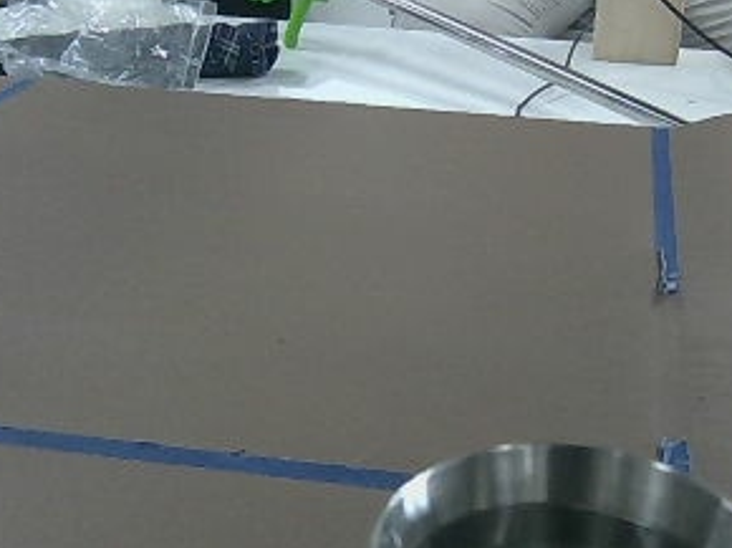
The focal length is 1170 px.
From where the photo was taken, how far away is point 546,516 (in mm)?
158

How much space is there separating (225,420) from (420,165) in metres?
0.27

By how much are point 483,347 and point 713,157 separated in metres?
0.27

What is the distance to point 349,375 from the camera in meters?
0.42

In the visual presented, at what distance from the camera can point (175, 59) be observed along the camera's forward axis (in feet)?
3.40

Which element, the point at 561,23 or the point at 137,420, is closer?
the point at 137,420

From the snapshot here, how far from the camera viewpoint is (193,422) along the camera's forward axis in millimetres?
388

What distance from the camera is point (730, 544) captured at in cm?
14.5

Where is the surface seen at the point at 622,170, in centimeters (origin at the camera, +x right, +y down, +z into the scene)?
(13.8, -5.6, 62.4)

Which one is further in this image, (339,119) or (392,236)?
(339,119)

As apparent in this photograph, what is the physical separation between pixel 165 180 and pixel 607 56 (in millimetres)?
790

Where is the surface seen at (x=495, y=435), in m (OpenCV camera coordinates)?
(0.042, 0.053, 0.379)

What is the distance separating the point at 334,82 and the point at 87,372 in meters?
0.80

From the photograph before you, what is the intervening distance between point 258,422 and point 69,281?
0.14 metres

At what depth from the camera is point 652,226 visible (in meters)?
0.55

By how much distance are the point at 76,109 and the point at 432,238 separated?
0.935 ft

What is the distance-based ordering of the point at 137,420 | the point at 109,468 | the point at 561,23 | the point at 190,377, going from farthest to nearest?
the point at 561,23
the point at 190,377
the point at 137,420
the point at 109,468

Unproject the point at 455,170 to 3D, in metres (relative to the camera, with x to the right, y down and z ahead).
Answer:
(0.048, -0.055, 0.621)

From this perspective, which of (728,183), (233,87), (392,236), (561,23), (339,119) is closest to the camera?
(392,236)

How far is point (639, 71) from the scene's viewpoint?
123.8 centimetres

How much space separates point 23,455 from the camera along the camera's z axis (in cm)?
37.0

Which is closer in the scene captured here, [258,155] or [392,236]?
[392,236]

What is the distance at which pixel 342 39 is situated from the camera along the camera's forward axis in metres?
1.35
